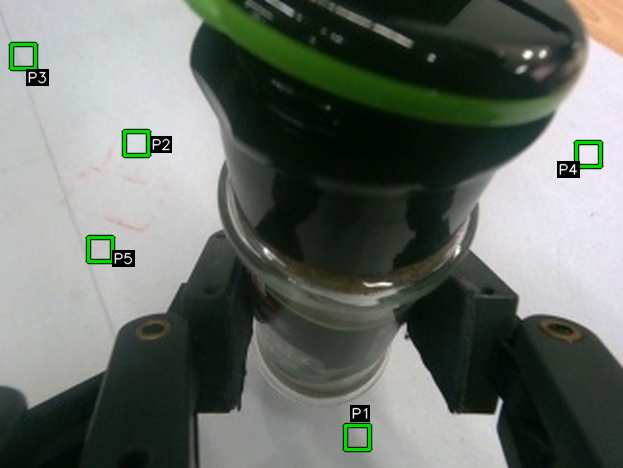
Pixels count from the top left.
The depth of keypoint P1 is 13.5 cm.
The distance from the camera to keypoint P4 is 20.3 cm.
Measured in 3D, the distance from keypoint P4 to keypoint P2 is 21.3 cm.
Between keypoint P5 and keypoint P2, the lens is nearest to keypoint P5.
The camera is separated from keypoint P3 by 23.0 cm.
